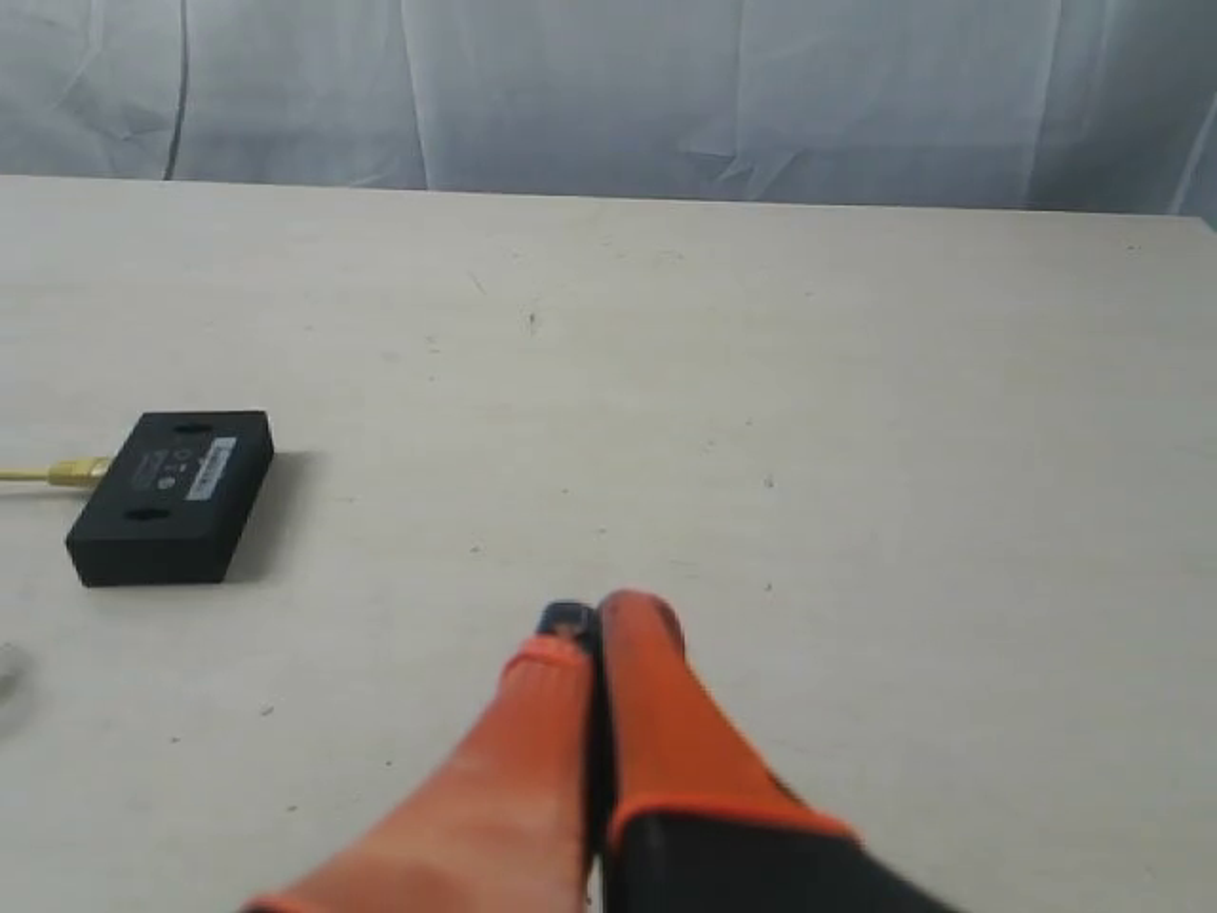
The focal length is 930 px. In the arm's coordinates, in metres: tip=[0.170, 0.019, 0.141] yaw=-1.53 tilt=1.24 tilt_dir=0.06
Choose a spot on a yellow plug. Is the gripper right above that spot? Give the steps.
Yellow plug: at (73, 474)
Spot straight below the gripper: below the image
Error right in the image: about -0.221 m
Error up in the image: about 0.215 m
Image right, in the arm's axes = (cos(yaw), sin(yaw)) = (cos(-1.53), sin(-1.53)) = (0.041, -0.999)
Image up, in the arm's axes = (-sin(yaw), cos(yaw)) = (0.999, 0.041)
Move = error right * image right + error up * image up = -0.221 * (0.041, -0.999) + 0.215 * (0.999, 0.041) = (0.206, 0.230) m
Target = tip + move = (0.170, 0.019) + (0.206, 0.230) = (0.376, 0.249) m
Length of the move = sqrt(0.206^2 + 0.230^2) = 0.309 m
Lined up (within 0.02 m)? 0.309 >= 0.02, so no
